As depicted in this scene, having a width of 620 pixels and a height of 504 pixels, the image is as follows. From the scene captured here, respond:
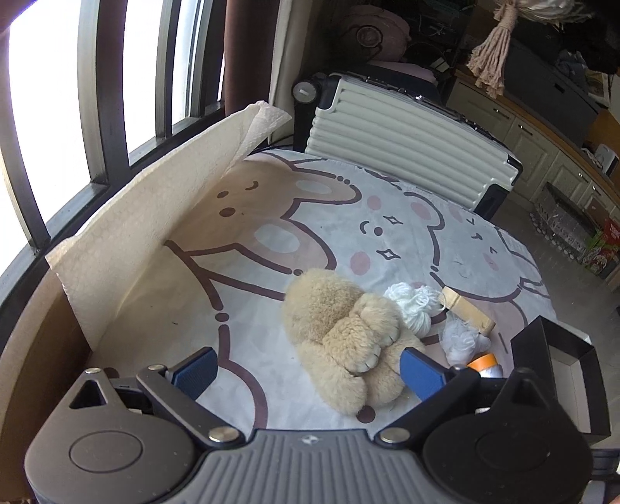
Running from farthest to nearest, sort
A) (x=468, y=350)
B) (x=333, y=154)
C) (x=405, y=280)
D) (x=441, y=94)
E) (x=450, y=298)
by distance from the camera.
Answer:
(x=441, y=94), (x=333, y=154), (x=405, y=280), (x=450, y=298), (x=468, y=350)

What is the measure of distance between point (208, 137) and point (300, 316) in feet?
0.779

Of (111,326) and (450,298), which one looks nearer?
(111,326)

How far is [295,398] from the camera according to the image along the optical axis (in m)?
0.258

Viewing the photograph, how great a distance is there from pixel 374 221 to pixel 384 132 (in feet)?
0.702

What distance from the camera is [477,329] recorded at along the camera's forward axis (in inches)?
11.99

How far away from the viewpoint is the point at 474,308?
13.01 inches

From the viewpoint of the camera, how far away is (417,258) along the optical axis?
0.433 meters

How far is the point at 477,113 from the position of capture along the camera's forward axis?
104.7 centimetres

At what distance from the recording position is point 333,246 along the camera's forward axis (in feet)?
1.337

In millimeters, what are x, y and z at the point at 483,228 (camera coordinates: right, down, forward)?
(396, -123, 564)

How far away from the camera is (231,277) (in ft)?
1.111

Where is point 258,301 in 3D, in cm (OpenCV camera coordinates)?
(-5.7, 2.1, 32.4)

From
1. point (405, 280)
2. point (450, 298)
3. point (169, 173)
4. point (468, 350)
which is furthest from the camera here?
point (405, 280)

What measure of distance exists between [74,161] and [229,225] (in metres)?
0.258

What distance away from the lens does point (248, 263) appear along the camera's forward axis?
1.177 ft

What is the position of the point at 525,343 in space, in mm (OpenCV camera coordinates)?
(314, 88, 326)

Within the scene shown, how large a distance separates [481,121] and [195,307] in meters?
1.491

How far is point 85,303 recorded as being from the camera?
0.627 feet

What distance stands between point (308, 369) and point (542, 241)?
1.524 meters

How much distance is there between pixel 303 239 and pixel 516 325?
381mm

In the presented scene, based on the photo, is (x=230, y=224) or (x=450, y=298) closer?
(x=450, y=298)
